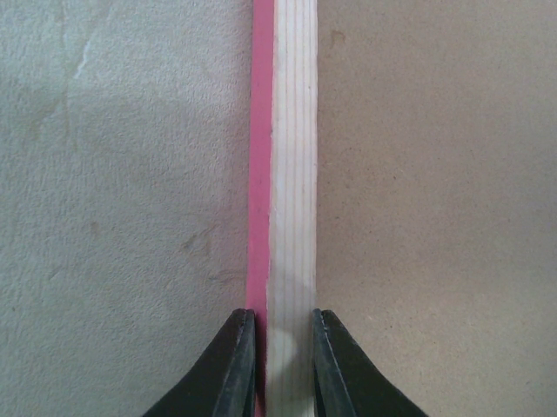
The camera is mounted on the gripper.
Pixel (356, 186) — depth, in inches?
4.3in

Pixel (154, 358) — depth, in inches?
3.6in

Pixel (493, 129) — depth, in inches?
5.5in

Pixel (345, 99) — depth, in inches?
4.4in

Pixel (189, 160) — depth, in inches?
4.0in

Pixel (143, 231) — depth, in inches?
3.7in

